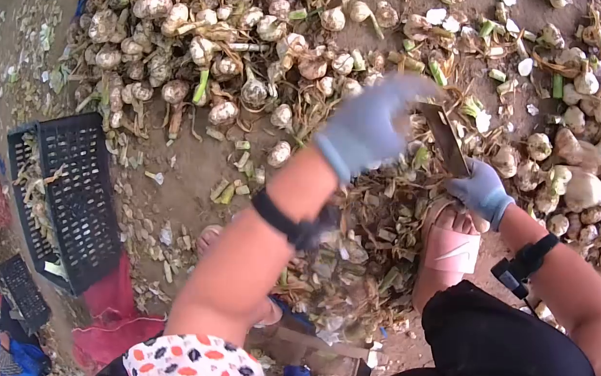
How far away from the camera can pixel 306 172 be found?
0.970ft

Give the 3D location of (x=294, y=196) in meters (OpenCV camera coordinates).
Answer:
(-0.006, 0.008, 0.297)

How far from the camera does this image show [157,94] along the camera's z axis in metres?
0.592

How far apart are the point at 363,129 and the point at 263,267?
0.171 metres

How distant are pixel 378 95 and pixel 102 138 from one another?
0.728 metres

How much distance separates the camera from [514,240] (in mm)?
326

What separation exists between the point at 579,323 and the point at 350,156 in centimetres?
34.4

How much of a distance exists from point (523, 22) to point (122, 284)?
1.198 m

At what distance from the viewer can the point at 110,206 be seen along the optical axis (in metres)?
0.716

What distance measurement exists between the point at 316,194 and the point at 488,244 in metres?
0.411

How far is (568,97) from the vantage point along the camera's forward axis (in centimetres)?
34.6

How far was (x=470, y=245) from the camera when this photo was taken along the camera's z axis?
0.455 m

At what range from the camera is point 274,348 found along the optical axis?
0.734 m

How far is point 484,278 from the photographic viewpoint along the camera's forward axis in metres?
0.508

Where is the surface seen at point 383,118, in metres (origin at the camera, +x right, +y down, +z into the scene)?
(0.082, -0.070, 0.283)

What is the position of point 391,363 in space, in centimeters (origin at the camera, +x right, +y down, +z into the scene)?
(21.6, 44.6, 63.5)

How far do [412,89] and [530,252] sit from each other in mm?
262

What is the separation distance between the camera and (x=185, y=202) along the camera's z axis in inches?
25.50
